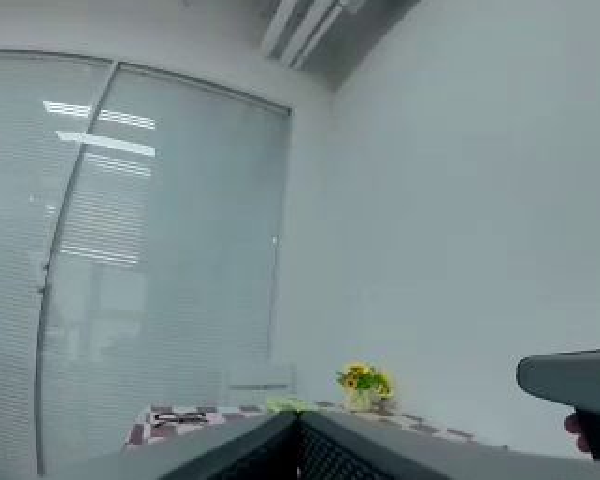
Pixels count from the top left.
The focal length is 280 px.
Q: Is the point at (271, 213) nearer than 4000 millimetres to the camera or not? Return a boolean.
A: True
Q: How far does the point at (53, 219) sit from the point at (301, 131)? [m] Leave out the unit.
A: 1.43
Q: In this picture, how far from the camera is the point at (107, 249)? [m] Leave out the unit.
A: 1.13
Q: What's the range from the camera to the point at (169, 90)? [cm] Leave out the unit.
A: 144
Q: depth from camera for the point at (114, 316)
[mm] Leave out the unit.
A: 1075
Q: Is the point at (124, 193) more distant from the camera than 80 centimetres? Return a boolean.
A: True
